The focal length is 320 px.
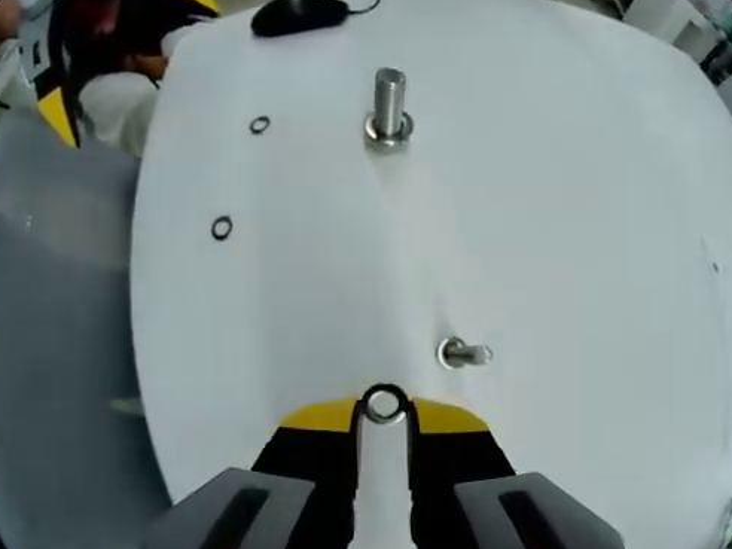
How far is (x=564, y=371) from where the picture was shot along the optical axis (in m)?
0.183

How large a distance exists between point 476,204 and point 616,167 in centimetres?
17.2

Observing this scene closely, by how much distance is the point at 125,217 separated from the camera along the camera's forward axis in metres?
0.228

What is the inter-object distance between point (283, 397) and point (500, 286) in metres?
0.160

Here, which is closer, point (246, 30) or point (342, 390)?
point (342, 390)

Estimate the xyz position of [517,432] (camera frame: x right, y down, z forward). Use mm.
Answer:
(100, 107, 175)

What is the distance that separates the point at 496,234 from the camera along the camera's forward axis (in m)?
0.208

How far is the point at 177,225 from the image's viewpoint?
0.712ft

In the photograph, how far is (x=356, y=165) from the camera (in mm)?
223

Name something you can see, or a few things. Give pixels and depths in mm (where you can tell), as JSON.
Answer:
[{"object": "washer", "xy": [386, 405]}, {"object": "large bolt", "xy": [390, 106], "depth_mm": 182}, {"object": "counter", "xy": [598, 198], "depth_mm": 214}, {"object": "small bolt", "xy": [463, 354], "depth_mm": 173}]

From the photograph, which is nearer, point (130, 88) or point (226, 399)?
point (226, 399)

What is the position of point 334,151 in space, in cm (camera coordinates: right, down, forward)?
(-2.5, -9.4, 22.7)

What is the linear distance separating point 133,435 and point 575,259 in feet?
1.229

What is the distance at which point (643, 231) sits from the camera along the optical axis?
0.206 meters

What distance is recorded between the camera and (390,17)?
0.902ft

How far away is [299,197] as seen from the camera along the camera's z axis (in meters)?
0.218

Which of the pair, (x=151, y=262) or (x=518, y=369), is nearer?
(x=518, y=369)

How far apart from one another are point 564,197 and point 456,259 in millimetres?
114
